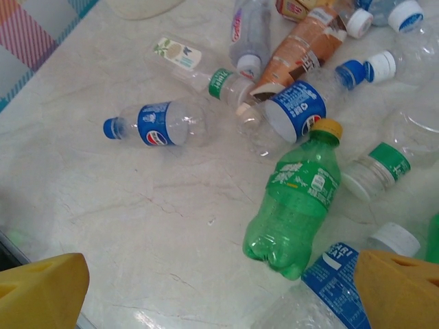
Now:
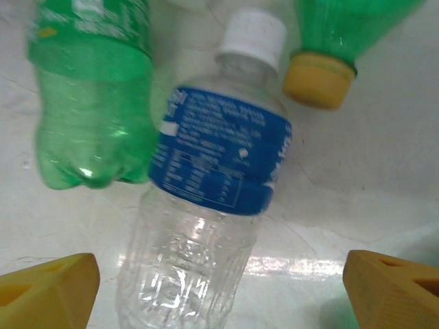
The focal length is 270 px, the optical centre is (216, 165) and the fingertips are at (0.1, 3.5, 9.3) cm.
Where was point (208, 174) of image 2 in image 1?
[349, 301]
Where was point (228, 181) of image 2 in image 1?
[358, 312]
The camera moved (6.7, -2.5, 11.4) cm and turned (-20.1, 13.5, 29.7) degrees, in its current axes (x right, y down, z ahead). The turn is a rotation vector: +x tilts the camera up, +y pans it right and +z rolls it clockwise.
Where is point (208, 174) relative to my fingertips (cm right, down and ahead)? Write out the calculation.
Match in image 1: (349, 301)
Lens distortion: small
Without the rotation = (349, 301) rotated by (20.1, -13.5, -29.7) degrees = (292, 139)
Parallax in x = 292 - 208 = 84 px
Pixels from centre = 292 - 216 = 76 px
Depth = (focal length * move right - pixels from centre * move ahead) / parallax = (270 * 6.7 - 76 * 11.4) / 84 = (1809 - 866.4) / 84 = 942.6 / 84 = 11.2 cm
Right of the camera = (x - centre x) * depth / focal length = (208 - 216) * 11.2 / 270 = -0.3 cm
Down from the camera = (y - centre y) * depth / focal length = (174 - 165) * 11.2 / 270 = 0.4 cm
Offset = (right, down, depth) - fingertips = (-0.3, 0.4, 11.2) - (0.1, 3.5, 9.3) = (-0.4, -3.1, 1.9) cm
Between the fingers? no
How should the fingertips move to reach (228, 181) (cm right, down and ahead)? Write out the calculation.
Match in image 1: (358, 312)
Lens distortion: small
Without the rotation = (358, 312) rotated by (20.1, -13.5, -29.7) degrees = (302, 143)
Parallax in x = 302 - 228 = 74 px
Pixels from centre = 302 - 216 = 86 px
Depth = (focal length * move right - pixels from centre * move ahead) / parallax = (270 * 6.7 - 86 * 11.4) / 74 = (1809 - 980.4) / 74 = 828.6 / 74 = 11.2 cm
Right of the camera = (x - centre x) * depth / focal length = (228 - 216) * 11.2 / 270 = 0.5 cm
Down from the camera = (y - centre y) * depth / focal length = (181 - 165) * 11.2 / 270 = 0.7 cm
Offset = (right, down, depth) - fingertips = (0.5, 0.7, 11.2) - (0.1, 3.5, 9.3) = (0.4, -2.8, 1.9) cm
Between the fingers? no
